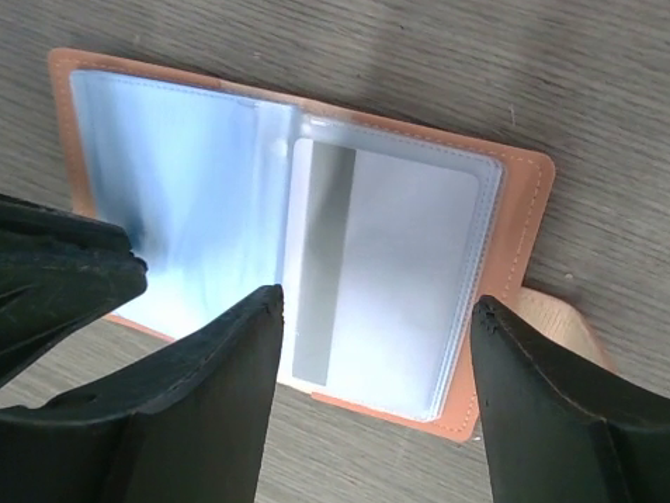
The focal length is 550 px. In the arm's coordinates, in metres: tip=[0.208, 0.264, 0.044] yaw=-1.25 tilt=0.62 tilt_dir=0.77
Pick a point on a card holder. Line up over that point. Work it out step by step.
Card holder: pixel (384, 222)
Spot straight below the gripper: (397, 275)
Error right in the picture: about -0.004 m
Error up in the picture: about 0.017 m
Picture right, in the arm's axes = (cos(yaw), sin(yaw)) = (cos(-1.25), sin(-1.25)) = (0.315, -0.949)
Picture up, in the arm's axes = (-sin(yaw), cos(yaw)) = (0.949, 0.315)
Move = error right * picture right + error up * picture up = -0.004 * (0.315, -0.949) + 0.017 * (0.949, 0.315) = (0.015, 0.009) m
Goal = tip + move = (0.208, 0.264) + (0.015, 0.009) = (0.223, 0.273) m
Distance to move = sqrt(0.015^2 + 0.009^2) = 0.017 m
Lined up to begin with (within 0.02 m)? 0.017 < 0.02, so yes
